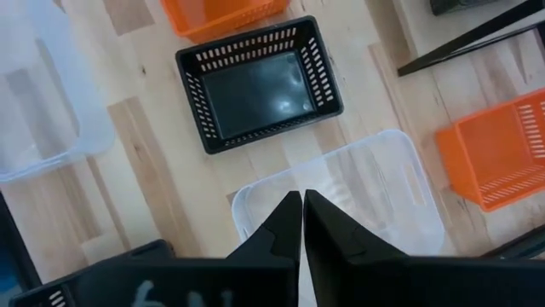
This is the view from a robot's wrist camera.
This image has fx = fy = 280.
> Which thirds line could the orange basket at (x=490, y=144) reach without crossing the centre of the frame: left or right?
Right
> Would a gripper nudging the orange basket at (x=490, y=144) straight to the image's closest side edge push it right or left?
Right
